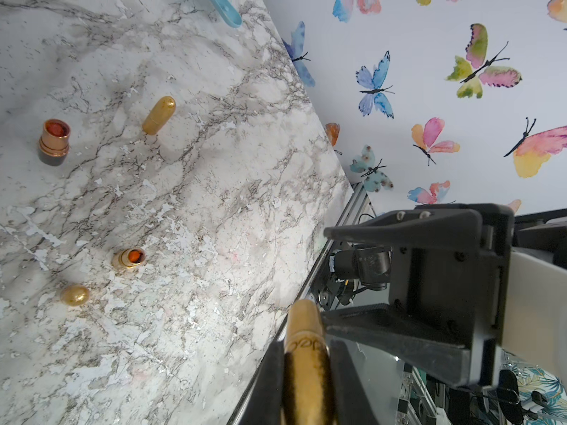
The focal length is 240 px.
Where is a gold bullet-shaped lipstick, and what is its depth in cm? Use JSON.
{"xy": [309, 390], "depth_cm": 6.8}
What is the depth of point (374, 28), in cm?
54.3
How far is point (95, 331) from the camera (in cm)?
24.2
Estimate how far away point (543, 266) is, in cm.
11.1
